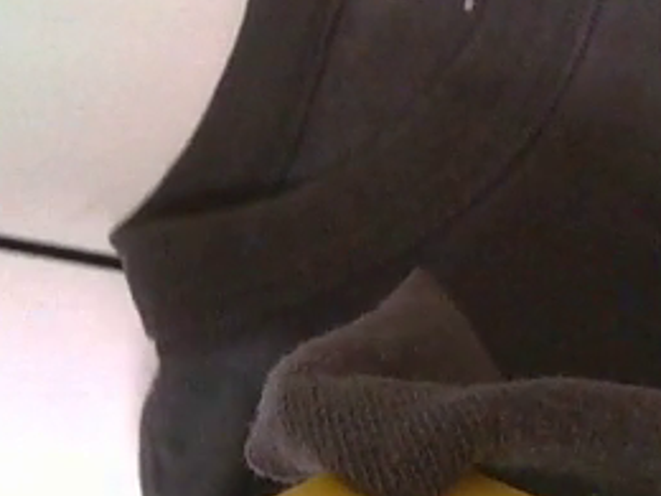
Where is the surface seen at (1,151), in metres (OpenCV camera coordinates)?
(-0.085, -0.025, 0.263)

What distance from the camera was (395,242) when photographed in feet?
0.749

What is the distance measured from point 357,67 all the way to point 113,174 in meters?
0.067

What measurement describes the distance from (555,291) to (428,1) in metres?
0.077

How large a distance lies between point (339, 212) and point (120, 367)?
65mm

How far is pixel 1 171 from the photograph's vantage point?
0.262 m

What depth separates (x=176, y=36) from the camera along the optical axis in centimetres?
25.7

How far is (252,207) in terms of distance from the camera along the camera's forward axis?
0.778 ft

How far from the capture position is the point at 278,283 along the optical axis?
230 mm

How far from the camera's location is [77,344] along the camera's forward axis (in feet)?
0.817

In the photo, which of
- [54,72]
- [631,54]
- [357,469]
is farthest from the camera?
[54,72]

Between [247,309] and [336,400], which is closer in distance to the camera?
[336,400]

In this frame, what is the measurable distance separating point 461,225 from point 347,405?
138 mm

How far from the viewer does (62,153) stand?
25.9 cm

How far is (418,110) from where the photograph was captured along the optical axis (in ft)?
0.768

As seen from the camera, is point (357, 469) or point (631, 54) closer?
point (357, 469)

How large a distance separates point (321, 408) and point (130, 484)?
15.7 cm

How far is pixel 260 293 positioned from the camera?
23.1 centimetres

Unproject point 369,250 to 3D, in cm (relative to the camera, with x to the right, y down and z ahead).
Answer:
(0.9, 0.0, 22.9)

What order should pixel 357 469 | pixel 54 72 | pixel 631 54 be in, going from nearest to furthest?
pixel 357 469 → pixel 631 54 → pixel 54 72

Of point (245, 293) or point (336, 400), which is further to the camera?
point (245, 293)

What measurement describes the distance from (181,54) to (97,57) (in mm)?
23

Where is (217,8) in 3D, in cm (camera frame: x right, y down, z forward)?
(-2.9, -6.1, 25.6)
